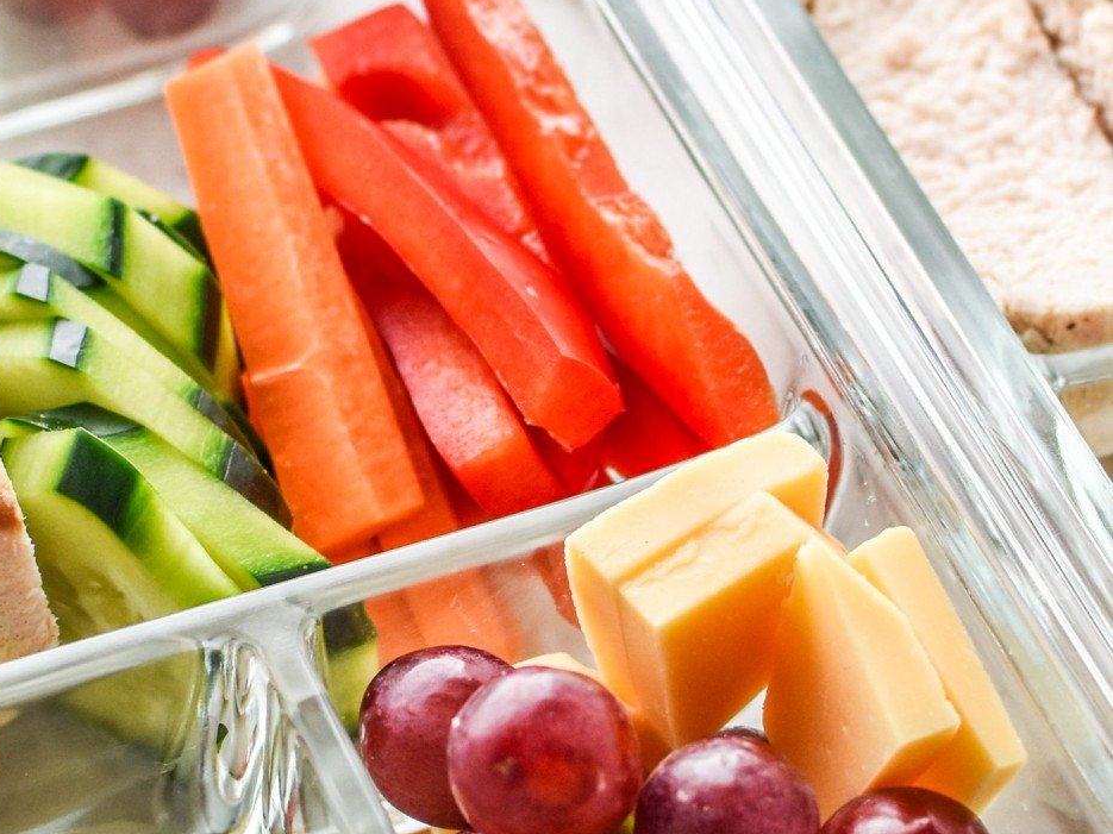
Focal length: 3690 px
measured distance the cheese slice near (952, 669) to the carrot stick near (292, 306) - 4.0 inches
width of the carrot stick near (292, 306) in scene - 0.6 inches
